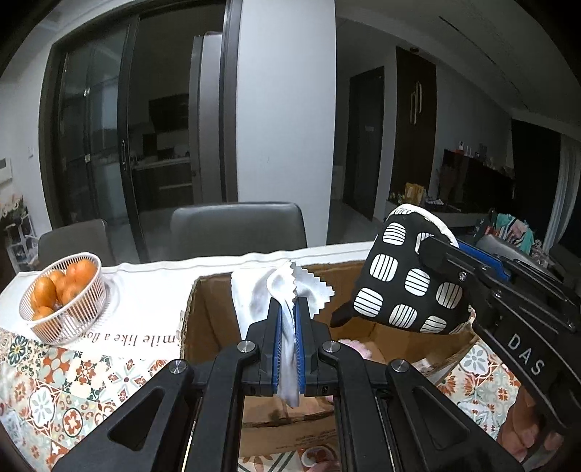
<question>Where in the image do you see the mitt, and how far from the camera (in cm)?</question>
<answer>(407, 287), 12 cm</answer>
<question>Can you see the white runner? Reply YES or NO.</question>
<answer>YES</answer>
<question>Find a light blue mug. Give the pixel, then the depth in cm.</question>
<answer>There isn't a light blue mug in this view.</answer>
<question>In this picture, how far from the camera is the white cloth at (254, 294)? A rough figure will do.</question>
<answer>About 12 cm.</answer>
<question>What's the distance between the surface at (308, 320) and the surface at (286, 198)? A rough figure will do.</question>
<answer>Close to 130 cm.</answer>
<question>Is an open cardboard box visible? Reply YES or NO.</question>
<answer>YES</answer>
